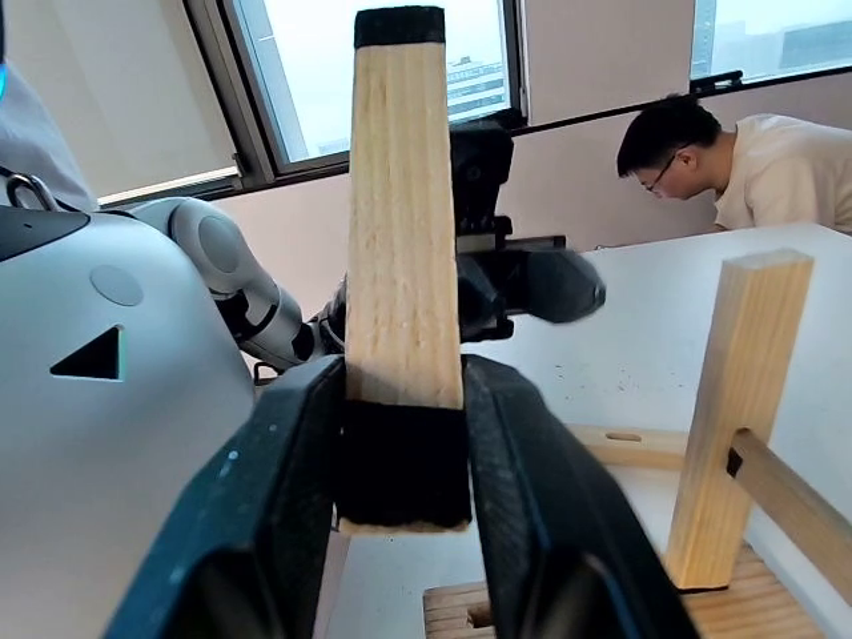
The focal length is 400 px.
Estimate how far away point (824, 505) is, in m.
0.180
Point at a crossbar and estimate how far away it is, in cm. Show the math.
Pixel: (794, 498)
Opposite edges: (782, 529), (820, 494)
Size in pixels = sqrt((820 - 782)^2 + (529 - 494)^2) = 52 px
Physical size ≈ 2.5 cm
Distance from the camera = focal length * physical size / size in pixels = 400 * 2.5 / 52 = 19.2 cm
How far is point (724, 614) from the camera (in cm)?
24.4
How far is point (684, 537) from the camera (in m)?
0.252
